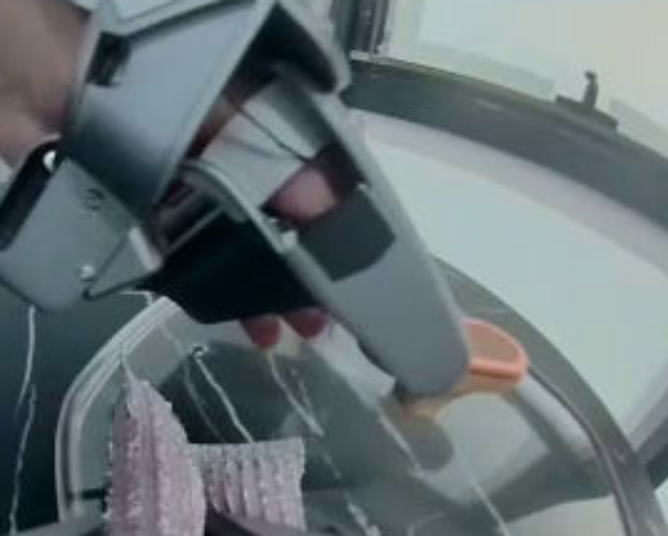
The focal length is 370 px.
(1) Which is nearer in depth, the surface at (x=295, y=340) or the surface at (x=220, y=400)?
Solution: the surface at (x=220, y=400)
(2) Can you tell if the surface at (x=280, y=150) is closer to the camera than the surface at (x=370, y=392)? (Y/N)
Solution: Y
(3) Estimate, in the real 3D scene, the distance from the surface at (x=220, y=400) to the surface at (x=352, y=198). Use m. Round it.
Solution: 0.12 meters
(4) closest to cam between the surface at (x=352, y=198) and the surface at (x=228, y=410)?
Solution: the surface at (x=352, y=198)
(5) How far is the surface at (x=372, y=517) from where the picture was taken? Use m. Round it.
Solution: 0.15 meters
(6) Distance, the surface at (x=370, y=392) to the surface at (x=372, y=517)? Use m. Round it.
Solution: 0.08 meters
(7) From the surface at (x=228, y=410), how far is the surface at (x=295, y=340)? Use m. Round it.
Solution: 0.08 meters
